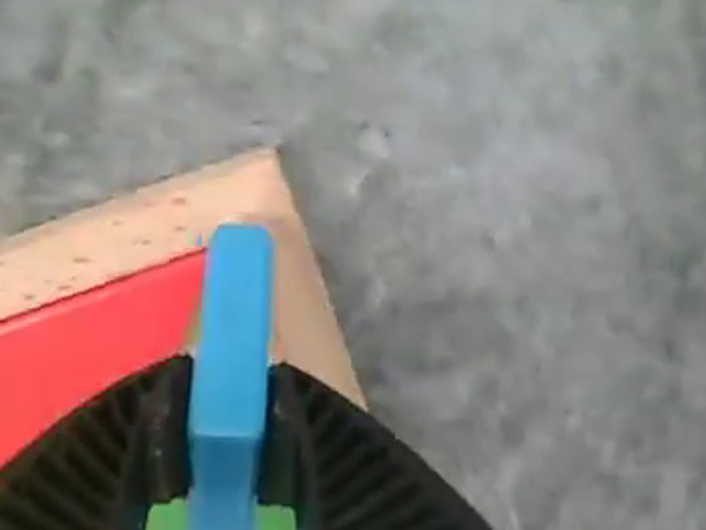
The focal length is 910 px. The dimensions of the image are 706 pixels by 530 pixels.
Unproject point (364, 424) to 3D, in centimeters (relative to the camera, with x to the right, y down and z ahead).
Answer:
(0.1, 2.0, 11.6)

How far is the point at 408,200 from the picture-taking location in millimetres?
148

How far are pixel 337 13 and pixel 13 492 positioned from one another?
82 mm

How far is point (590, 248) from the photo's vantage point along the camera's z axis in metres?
0.156

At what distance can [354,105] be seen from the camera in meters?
0.142

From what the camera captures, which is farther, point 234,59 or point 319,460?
point 234,59

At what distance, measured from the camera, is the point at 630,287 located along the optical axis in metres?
0.160

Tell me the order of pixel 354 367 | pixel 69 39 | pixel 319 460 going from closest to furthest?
pixel 319 460, pixel 69 39, pixel 354 367

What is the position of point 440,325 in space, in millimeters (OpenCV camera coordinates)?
(15, 10, 157)

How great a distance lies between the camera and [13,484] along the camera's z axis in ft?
0.321

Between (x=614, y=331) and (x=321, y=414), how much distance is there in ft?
0.216

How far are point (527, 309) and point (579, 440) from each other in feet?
0.093

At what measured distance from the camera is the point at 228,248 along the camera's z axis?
0.137m

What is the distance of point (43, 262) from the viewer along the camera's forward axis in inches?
5.48

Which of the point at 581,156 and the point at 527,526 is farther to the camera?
the point at 527,526

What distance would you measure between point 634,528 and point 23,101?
13.3 cm

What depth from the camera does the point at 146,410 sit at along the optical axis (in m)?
0.114

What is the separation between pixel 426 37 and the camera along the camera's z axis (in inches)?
5.52

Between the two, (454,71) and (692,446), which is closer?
(454,71)

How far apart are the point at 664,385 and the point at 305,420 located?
8.0 centimetres

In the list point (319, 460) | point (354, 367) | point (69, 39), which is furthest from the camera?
point (354, 367)

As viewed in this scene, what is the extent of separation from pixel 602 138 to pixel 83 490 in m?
0.098

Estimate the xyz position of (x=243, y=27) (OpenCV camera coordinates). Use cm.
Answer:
(-1.7, -3.6, 13.5)
